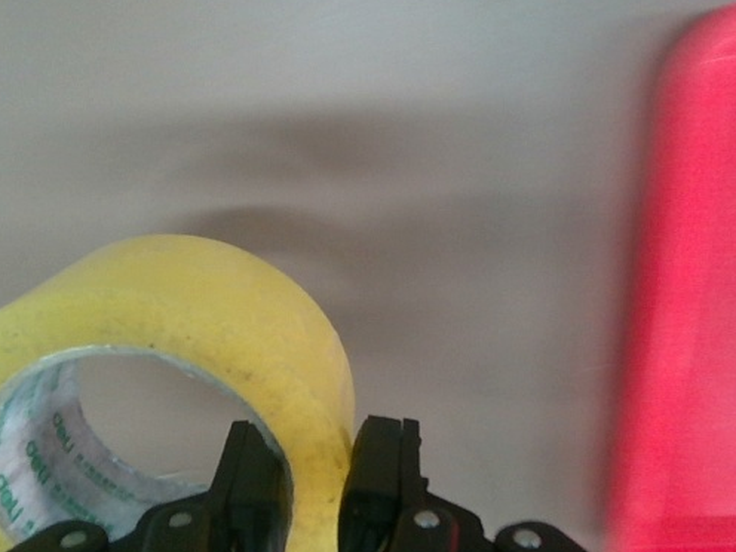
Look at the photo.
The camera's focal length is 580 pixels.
Along the viewing direction, how far away is the point at 669,347, in centimeters? Round it. Approx. 28 centimetres.
which is deeper the point at 368,481 or the point at 485,77 The point at 485,77.
how far away is the point at 652,251 from the camera in this shot
In centimeters, please. Round it. Approx. 28 centimetres.
distance from camera to the point at 399,414, in centimeters? Round it. Approx. 32 centimetres.
What is the true 3D distance from the point at 500,205 to the point at 485,77, in centimeters? Round it. Approx. 6 centimetres.
Work out how far the point at 500,205 is from the camera's viewpoint. In centimeters, please. Round it. Approx. 28 centimetres.
